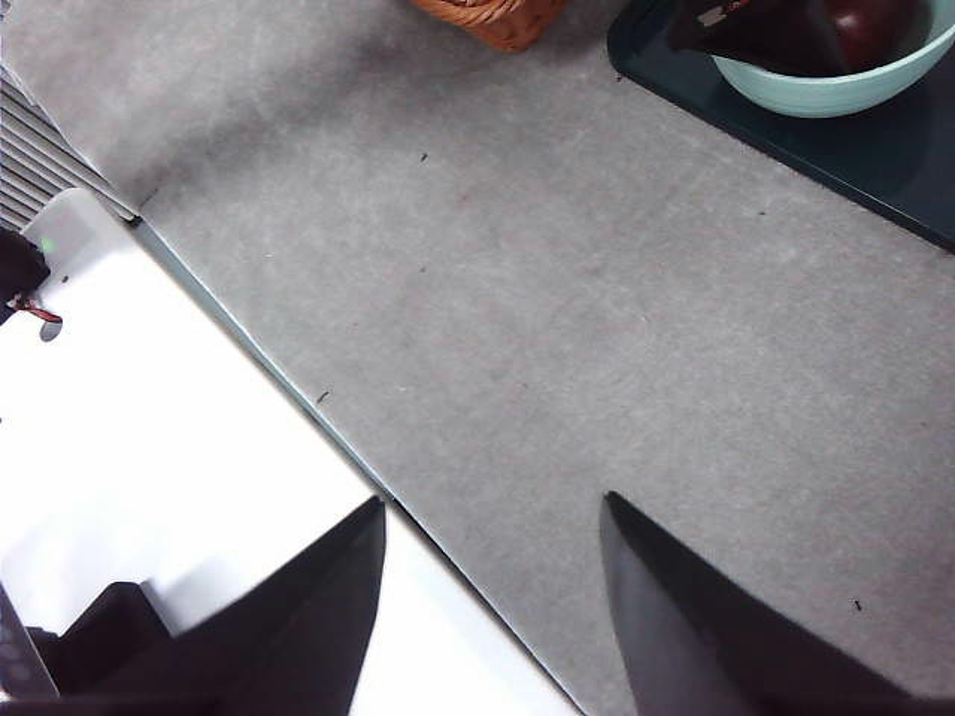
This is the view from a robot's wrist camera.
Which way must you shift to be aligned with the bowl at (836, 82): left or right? Right
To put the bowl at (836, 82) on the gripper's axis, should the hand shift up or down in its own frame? Up
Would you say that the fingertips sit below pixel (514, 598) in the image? No
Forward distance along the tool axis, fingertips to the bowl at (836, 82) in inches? 8.0 in
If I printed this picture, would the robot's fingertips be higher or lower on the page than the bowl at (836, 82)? Lower
